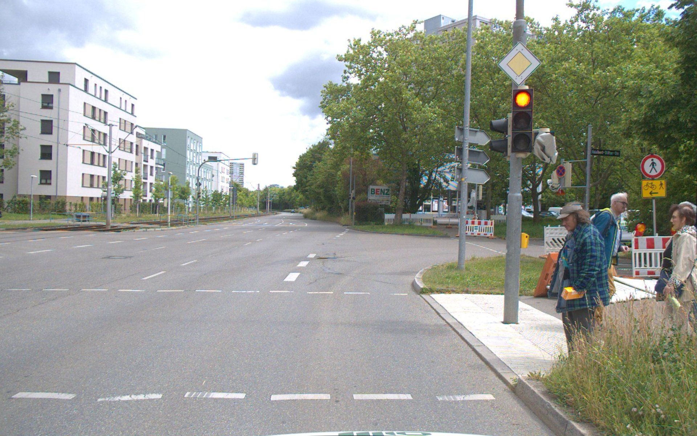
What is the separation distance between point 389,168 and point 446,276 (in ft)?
122

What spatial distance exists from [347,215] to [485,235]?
2500 cm

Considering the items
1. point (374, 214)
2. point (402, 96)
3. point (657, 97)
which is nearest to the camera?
point (657, 97)

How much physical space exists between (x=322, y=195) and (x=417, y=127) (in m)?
34.5

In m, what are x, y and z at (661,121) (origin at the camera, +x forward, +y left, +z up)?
(15.82, -8.30, 2.38)

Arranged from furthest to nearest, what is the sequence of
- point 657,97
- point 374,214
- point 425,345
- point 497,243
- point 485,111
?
point 374,214
point 485,111
point 497,243
point 657,97
point 425,345

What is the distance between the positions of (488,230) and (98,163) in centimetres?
5891

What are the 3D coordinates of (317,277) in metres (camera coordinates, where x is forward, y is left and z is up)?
(13.58, 0.85, -1.38)

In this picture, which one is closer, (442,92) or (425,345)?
(425,345)

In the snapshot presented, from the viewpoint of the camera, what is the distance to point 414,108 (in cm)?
4115

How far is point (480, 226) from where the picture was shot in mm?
43131

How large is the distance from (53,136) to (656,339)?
3010 inches

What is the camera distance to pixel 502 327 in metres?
7.68

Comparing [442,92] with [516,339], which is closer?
[516,339]

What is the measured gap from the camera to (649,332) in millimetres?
4618

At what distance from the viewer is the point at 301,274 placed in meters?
13.8

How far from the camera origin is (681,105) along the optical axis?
15.7 metres

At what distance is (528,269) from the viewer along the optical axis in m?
14.9

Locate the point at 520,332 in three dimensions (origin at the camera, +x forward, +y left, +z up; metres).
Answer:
(7.34, -2.08, -1.41)

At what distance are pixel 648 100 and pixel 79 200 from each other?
71593 mm

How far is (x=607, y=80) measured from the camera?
30.4 m

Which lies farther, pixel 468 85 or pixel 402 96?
pixel 402 96

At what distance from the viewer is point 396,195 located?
5366cm
